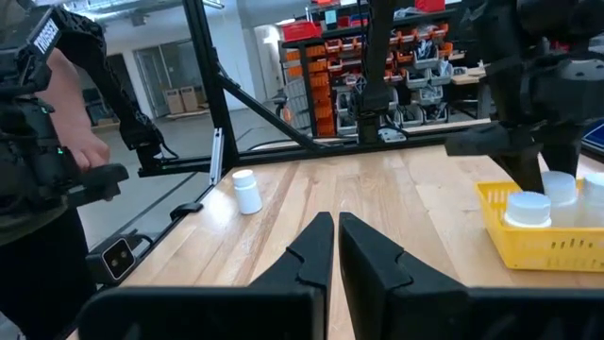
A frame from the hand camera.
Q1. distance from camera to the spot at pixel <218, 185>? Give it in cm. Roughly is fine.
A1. 70 cm

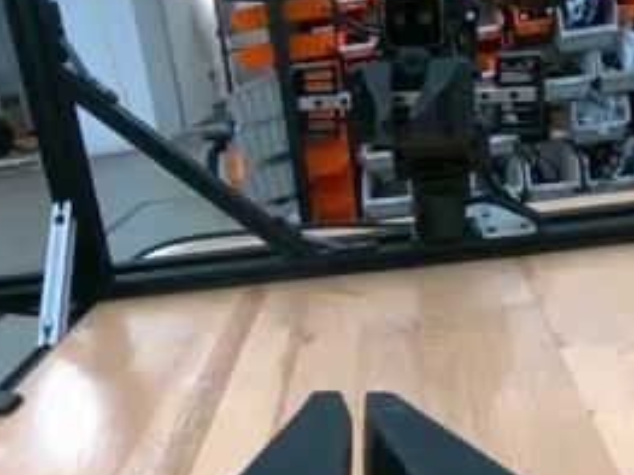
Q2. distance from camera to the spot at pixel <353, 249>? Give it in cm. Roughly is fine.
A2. 77 cm

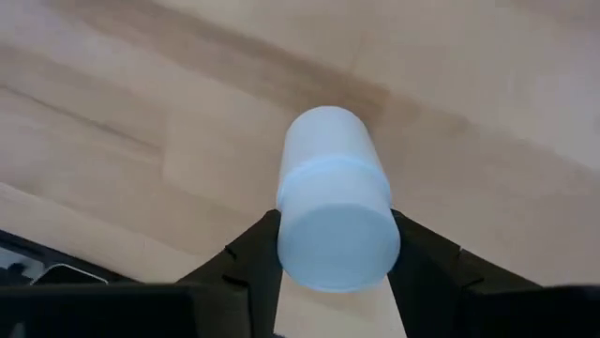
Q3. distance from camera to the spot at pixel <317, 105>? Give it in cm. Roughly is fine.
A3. 15 cm

